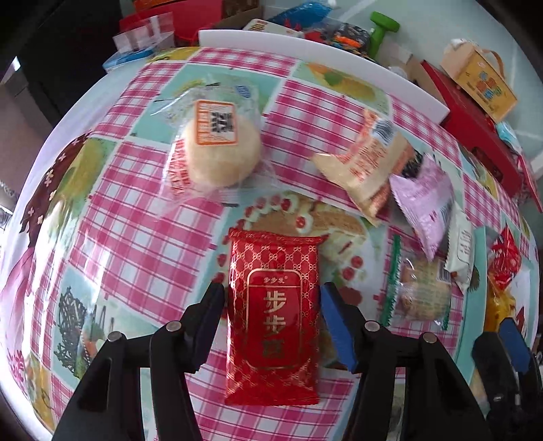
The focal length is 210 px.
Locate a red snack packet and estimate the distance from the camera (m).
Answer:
(273, 319), 0.110 m

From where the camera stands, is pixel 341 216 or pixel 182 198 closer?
pixel 182 198

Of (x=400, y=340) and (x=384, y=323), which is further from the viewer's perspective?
(x=384, y=323)

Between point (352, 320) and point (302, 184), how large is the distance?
0.103 metres

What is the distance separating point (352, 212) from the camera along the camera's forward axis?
148 mm

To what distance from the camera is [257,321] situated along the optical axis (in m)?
0.109

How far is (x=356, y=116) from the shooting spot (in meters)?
0.171

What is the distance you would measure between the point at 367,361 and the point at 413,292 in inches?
3.28

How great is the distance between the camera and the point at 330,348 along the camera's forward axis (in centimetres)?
11.7

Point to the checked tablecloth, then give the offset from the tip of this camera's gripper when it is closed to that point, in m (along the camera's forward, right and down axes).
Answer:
[136,237], offset (-0.005, -0.095, -0.032)

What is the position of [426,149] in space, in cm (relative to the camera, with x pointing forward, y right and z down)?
(17.4, 17.8, -9.6)

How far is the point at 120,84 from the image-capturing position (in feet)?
0.566

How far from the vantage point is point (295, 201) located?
0.480 feet

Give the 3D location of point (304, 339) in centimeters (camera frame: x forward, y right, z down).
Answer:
(10.8, 1.9, 6.1)

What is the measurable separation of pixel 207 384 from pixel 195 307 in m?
0.063

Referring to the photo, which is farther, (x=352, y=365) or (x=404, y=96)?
(x=404, y=96)

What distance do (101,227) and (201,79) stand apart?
6.77 inches

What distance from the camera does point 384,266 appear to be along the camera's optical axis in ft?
0.452

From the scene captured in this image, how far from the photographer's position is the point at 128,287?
0.116 meters
